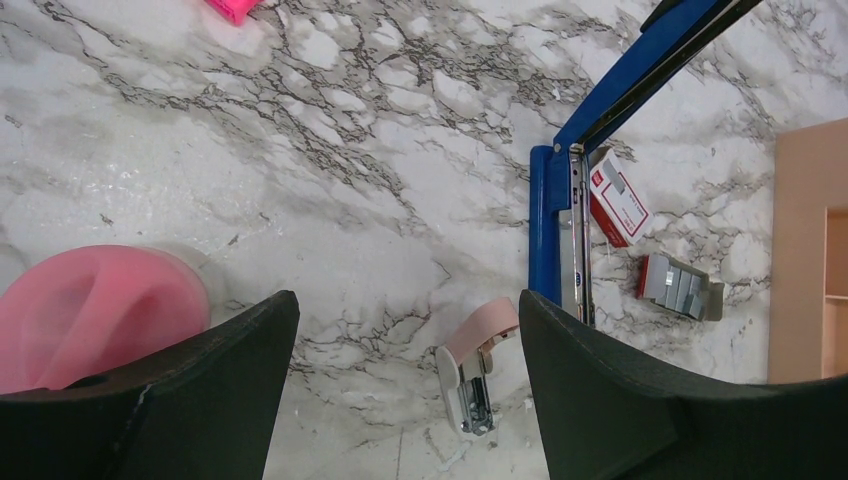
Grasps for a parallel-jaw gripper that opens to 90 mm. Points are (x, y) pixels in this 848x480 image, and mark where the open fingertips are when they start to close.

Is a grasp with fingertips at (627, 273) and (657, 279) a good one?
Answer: Yes

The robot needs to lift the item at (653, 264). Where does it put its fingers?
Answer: [[641, 304], [643, 247]]

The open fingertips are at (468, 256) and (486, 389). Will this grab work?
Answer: Yes

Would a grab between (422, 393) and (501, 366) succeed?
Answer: Yes

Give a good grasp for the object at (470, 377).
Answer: [[471, 454], [498, 293]]

